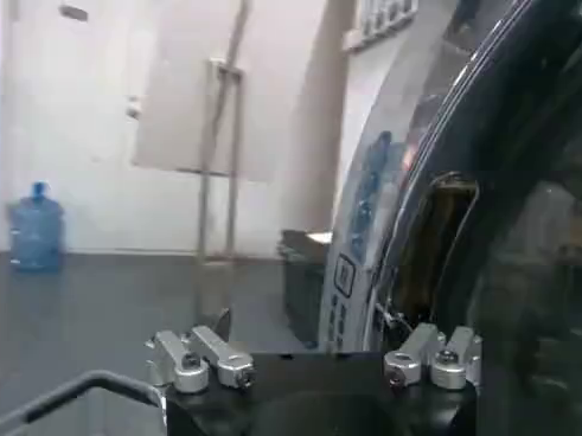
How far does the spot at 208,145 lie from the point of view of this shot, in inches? about 55.5 in
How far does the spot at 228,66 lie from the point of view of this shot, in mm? about 1365 mm
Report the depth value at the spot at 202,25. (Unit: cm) about 126.8 cm
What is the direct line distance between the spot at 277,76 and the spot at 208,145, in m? about 0.397 m
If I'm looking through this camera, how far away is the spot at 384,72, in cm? about 174.7 cm
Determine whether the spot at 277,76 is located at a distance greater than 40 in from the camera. yes
